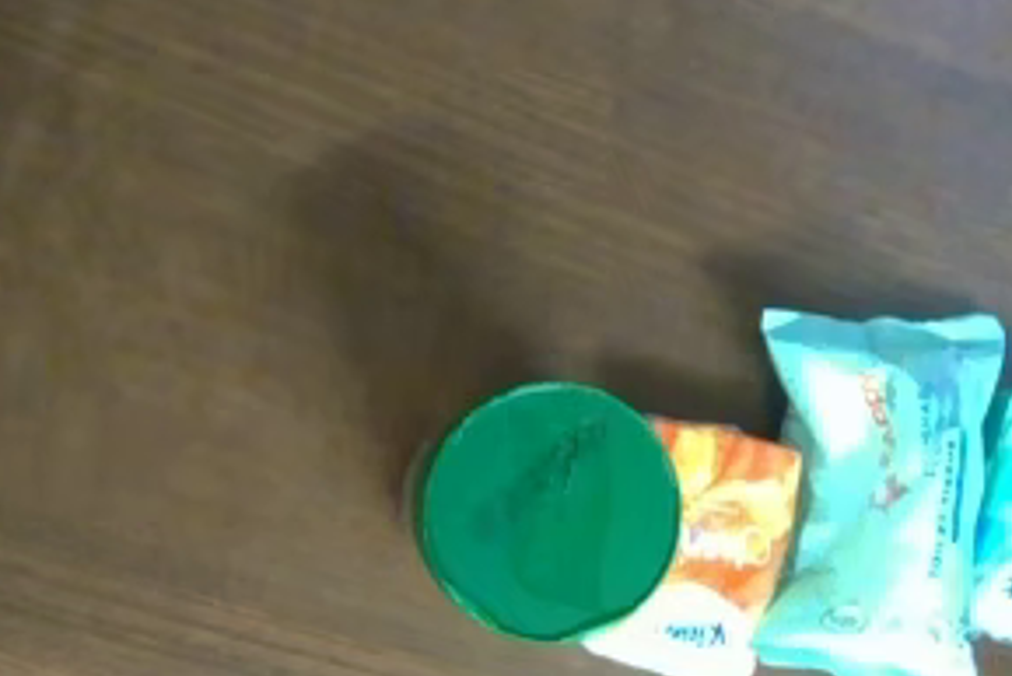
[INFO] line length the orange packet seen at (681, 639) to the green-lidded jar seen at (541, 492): 8.5 cm
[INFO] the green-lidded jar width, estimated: 6.5 cm
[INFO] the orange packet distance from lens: 33.9 cm
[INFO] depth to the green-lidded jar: 28.5 cm
